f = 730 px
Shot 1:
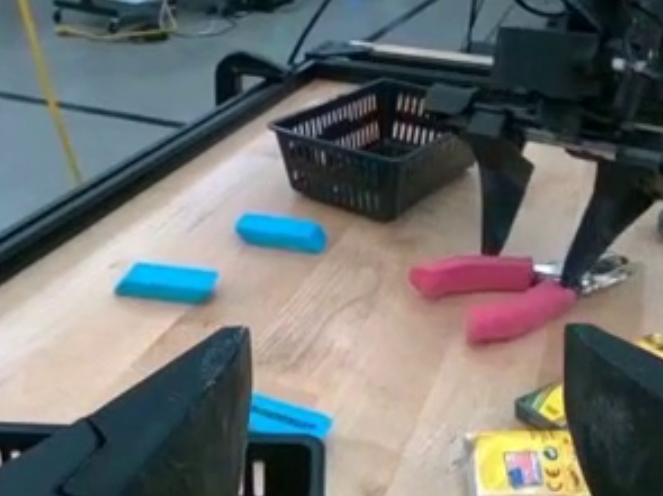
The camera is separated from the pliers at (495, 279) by 42 centimeters.
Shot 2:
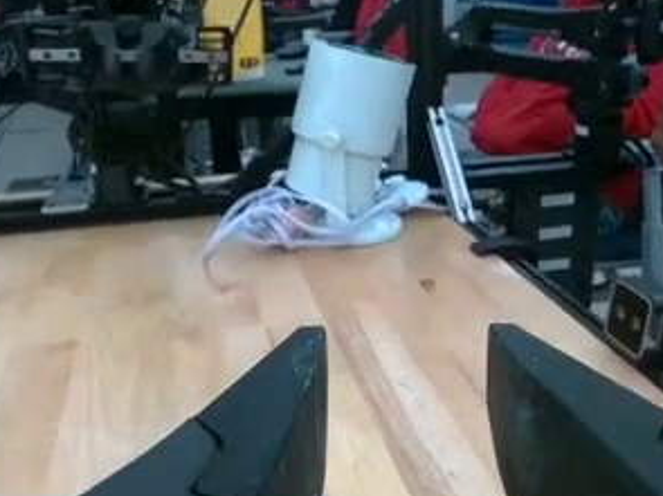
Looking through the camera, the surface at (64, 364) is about 52 centimeters away.
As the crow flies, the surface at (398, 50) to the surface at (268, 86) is 59 centimeters.
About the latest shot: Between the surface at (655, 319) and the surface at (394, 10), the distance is 48 centimeters.
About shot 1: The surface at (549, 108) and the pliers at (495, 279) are 10 centimeters apart.
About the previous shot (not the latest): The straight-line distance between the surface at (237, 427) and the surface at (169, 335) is 30 centimeters.
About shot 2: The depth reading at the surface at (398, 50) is 83 centimeters.
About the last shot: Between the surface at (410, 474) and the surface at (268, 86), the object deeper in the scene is the surface at (268, 86).
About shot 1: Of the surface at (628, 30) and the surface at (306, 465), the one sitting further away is the surface at (628, 30).
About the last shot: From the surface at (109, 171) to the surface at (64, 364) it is 35 centimeters.
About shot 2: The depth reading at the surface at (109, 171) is 81 centimeters.
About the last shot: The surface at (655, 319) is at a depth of 47 centimeters.
